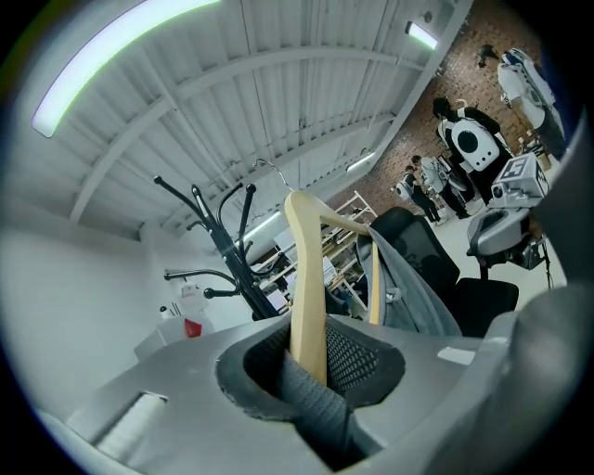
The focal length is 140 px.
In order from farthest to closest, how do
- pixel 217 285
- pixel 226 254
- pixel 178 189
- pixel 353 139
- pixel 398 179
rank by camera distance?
1. pixel 398 179
2. pixel 353 139
3. pixel 217 285
4. pixel 178 189
5. pixel 226 254

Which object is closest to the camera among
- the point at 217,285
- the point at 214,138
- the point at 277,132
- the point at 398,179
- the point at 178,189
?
the point at 214,138

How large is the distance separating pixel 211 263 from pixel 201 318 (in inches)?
79.74

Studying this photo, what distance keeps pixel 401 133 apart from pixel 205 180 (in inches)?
173.51

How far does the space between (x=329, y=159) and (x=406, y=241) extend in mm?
2907

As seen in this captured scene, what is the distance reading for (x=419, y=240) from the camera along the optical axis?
0.72 m

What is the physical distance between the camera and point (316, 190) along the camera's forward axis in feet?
11.68

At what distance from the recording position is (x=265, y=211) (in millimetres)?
3288

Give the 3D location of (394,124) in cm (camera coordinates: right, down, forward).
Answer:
(241.4, -291.5, 251.2)

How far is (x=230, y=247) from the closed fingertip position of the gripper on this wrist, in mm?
296

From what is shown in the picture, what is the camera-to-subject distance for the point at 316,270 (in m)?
0.10

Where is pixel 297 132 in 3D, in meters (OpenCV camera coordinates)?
(-0.026, -1.599, 1.770)

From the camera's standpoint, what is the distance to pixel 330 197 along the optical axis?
440.0 centimetres

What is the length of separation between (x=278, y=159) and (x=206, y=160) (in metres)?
1.08

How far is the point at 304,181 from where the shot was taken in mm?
3223

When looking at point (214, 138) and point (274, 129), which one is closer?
point (214, 138)

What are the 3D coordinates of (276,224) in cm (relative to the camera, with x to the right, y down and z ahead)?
(-63.0, -40.8, 377.0)

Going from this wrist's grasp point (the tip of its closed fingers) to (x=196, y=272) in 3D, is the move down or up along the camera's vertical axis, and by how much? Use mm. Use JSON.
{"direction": "down", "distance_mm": 37}

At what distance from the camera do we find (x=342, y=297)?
85.26 inches

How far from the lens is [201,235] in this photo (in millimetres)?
2349

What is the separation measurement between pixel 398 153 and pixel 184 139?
4.60m

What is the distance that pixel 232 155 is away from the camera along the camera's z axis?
149.3 cm

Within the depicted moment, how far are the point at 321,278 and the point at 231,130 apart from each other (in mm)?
1803

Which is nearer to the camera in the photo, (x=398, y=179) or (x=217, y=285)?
(x=217, y=285)

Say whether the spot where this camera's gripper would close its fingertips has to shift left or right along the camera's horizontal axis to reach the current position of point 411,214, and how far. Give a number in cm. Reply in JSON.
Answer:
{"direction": "right", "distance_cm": 69.3}

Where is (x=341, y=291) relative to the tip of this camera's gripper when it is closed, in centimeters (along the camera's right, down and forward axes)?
(69.4, 82.0, 210.6)

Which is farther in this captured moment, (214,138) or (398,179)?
(398,179)
